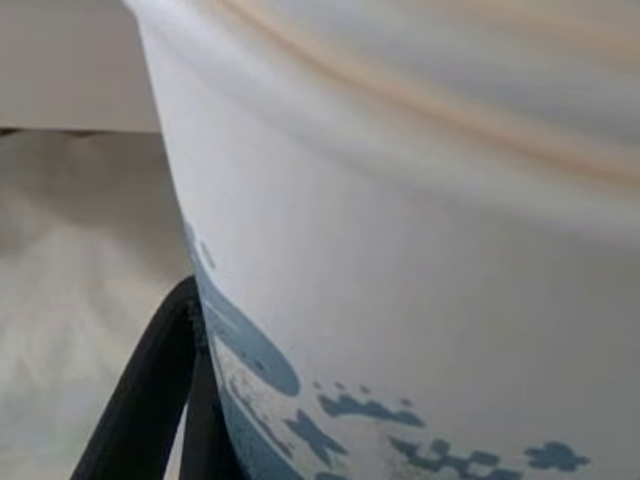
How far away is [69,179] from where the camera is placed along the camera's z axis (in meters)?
0.87

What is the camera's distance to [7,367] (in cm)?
85.3

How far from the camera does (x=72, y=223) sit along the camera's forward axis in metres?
0.83

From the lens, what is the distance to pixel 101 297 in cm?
81.6

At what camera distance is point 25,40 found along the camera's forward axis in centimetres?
57.4

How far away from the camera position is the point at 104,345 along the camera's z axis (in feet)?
2.72

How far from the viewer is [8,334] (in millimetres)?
844
